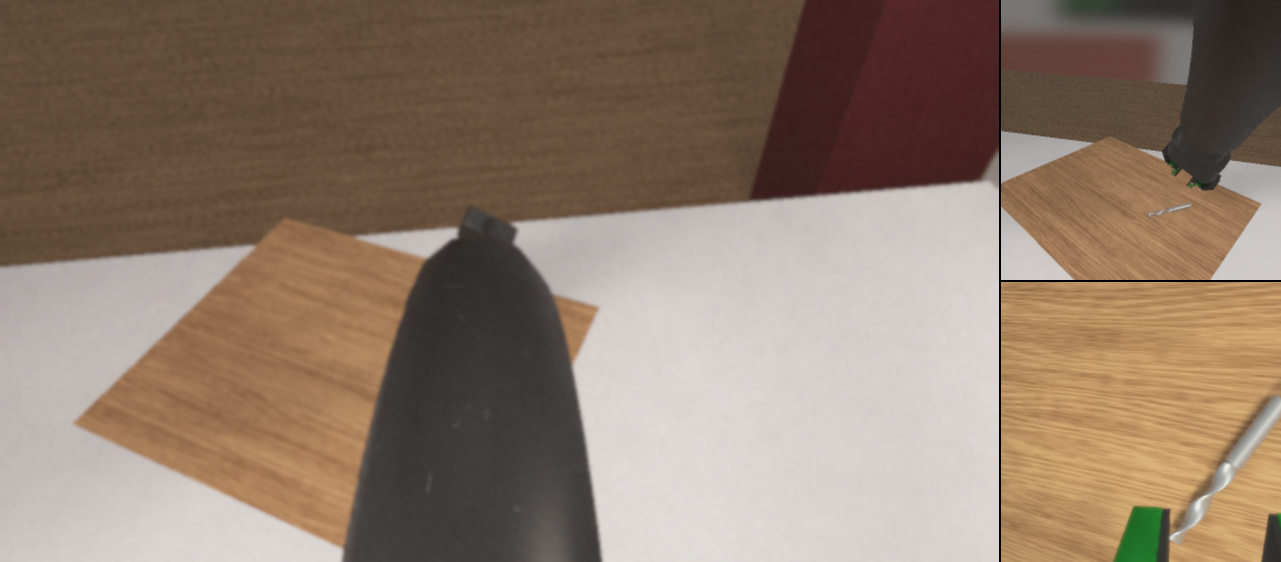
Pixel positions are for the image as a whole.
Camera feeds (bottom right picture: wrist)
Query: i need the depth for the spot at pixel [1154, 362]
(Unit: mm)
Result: Around 235 millimeters.
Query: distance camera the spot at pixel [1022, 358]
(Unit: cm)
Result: About 28.7 centimeters.
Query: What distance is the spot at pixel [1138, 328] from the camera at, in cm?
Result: Depth: 24.4 centimeters.
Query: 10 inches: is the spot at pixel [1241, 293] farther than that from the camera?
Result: No
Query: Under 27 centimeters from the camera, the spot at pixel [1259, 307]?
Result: Yes
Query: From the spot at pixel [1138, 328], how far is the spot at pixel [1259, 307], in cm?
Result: ~7.3 centimeters
